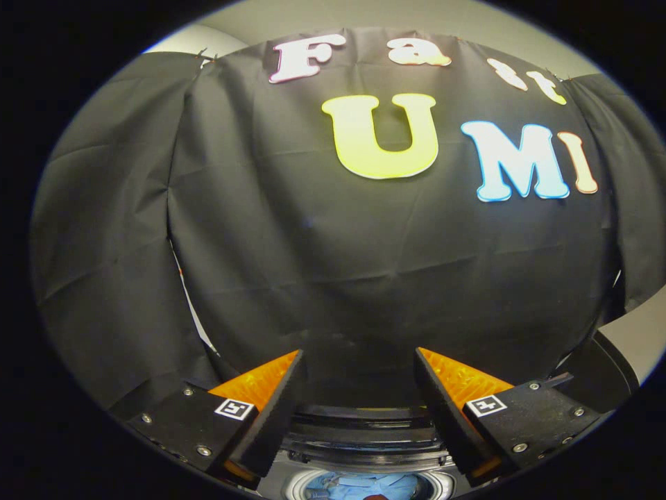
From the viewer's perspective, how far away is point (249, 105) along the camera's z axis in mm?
498

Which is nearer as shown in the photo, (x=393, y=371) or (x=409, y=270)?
(x=409, y=270)

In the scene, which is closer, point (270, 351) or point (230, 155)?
point (230, 155)

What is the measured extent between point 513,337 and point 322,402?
0.77 meters

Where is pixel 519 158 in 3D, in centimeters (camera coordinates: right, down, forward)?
(55.7, -33.4, 44.2)

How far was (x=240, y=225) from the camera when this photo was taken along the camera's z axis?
0.55m

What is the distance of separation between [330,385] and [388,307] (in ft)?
1.32

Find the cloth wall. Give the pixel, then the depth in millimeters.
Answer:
[357, 264], 580 millimeters

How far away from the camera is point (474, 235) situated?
53.5 centimetres

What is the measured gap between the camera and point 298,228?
1.865ft

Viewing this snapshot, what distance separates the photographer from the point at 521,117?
0.40 meters

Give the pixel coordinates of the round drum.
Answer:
(364, 485)

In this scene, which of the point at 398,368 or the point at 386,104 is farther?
the point at 398,368

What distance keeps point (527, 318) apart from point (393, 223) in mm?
618

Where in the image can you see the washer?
(364, 444)

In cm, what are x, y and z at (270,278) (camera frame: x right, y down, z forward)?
(-16.9, 8.7, 58.4)

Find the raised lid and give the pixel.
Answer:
[641,339]

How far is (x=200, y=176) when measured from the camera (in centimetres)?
51.1

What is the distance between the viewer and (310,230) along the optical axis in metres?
0.57

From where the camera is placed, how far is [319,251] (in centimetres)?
57.6

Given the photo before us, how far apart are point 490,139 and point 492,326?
695 mm
